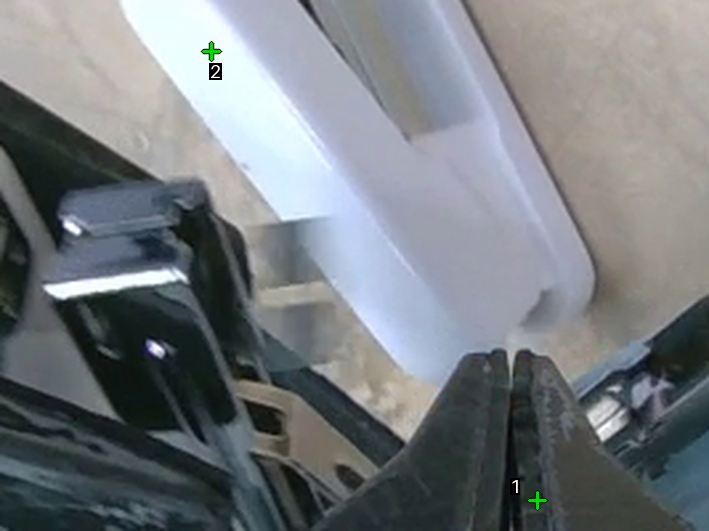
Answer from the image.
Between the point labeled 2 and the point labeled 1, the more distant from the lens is the point labeled 2.
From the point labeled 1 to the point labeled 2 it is 141 mm.
